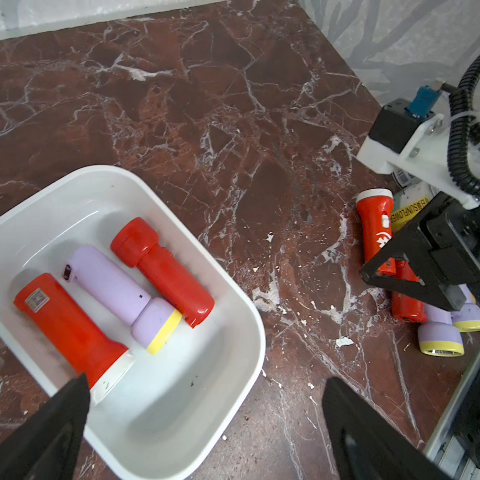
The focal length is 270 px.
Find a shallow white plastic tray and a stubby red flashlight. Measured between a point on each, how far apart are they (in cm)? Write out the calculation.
Shallow white plastic tray: at (155, 427), depth ≈ 25.9 cm
Stubby red flashlight: at (136, 247), depth ≈ 27.2 cm
Offset in the image plane ≈ 16.3 cm
Depth offset = 27.2 - 25.9 = 1.3 cm
Total distance = √(offset in the image plane² + depth offset²) = √(16.3² + 1.3²) = 16.4 cm
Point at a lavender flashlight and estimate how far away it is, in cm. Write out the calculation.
Location: (149, 315)
Opposite edges: (71, 256), (169, 336)
Apparent span = √((169 - 71)² + (336 - 256)²) = 127 px
Physical span ≈ 11.8 cm
Depth = focal length · physical span / apparent span = 270 · 11.8 / 127 = 25.1 cm
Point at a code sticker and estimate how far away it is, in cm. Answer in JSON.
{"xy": [37, 299], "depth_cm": 24.0}
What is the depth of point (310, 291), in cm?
36.2
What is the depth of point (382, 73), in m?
0.594
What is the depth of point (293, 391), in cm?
31.2
